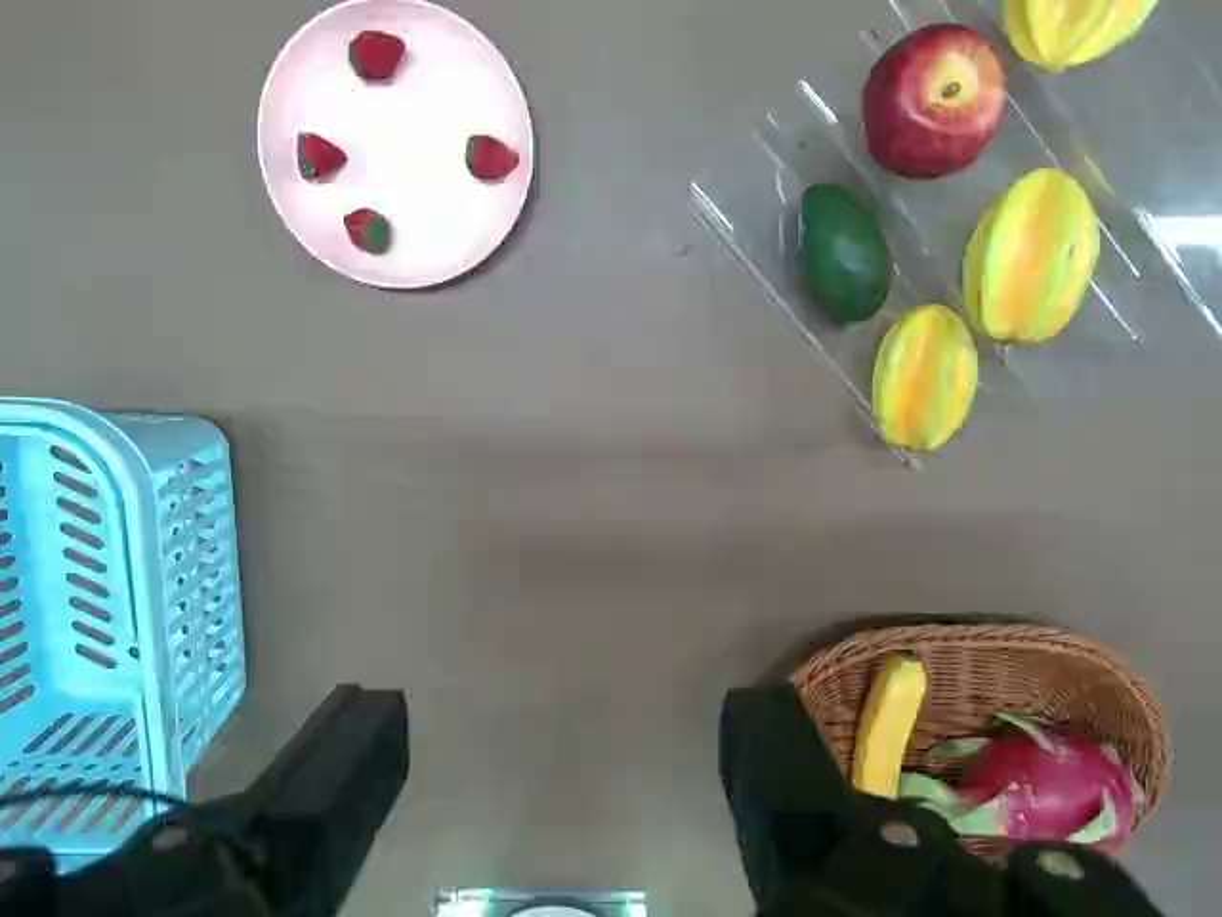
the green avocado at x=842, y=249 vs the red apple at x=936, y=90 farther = the green avocado
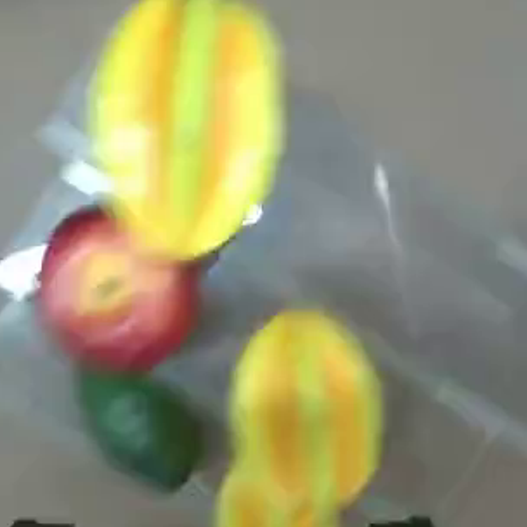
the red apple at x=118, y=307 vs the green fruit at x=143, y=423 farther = the green fruit
